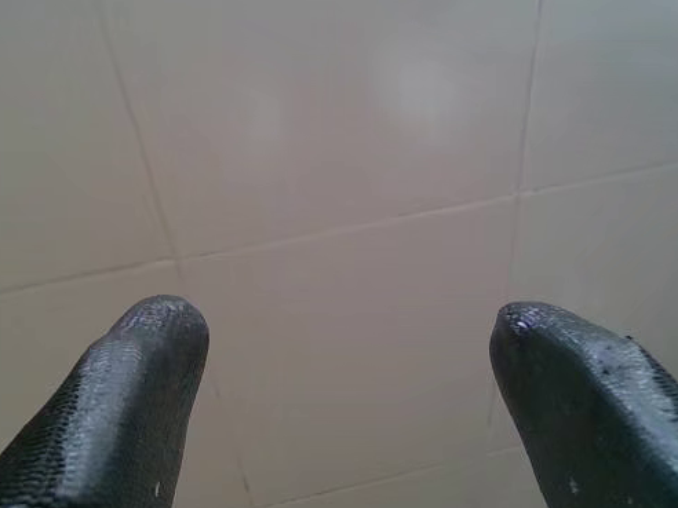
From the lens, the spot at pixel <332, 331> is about 0.354 m away.
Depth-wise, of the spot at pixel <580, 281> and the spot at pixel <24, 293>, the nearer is the spot at pixel <24, 293>.
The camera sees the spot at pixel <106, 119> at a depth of 0.247 m.
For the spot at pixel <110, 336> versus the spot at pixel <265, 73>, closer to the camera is the spot at pixel <110, 336>.
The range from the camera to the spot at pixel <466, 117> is 0.285 m.
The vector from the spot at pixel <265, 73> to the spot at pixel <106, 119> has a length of 0.073 m.
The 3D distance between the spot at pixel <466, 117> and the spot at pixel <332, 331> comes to 0.151 m.
